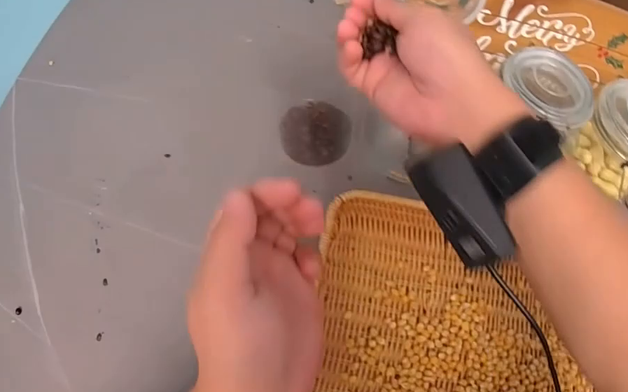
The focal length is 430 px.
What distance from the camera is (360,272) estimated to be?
40.7 cm

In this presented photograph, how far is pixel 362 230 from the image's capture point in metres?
0.425

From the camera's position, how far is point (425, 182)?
8.46 inches

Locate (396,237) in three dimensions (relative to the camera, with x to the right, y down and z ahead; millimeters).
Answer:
(81, 41, 421)

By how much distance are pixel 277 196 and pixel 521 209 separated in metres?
0.134

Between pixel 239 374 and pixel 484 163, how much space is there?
170mm

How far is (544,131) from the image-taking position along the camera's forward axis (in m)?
0.215

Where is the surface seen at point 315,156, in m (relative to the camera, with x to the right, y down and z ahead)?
(0.002, -0.042, 0.457)

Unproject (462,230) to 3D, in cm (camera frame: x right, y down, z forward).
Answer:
(7.8, 1.8, 21.8)

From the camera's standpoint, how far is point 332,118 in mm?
474

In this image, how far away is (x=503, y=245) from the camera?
8.28 inches

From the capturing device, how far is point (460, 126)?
9.39 inches

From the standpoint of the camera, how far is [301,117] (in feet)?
1.531

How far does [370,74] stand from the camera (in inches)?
11.38

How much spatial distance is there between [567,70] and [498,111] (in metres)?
0.191
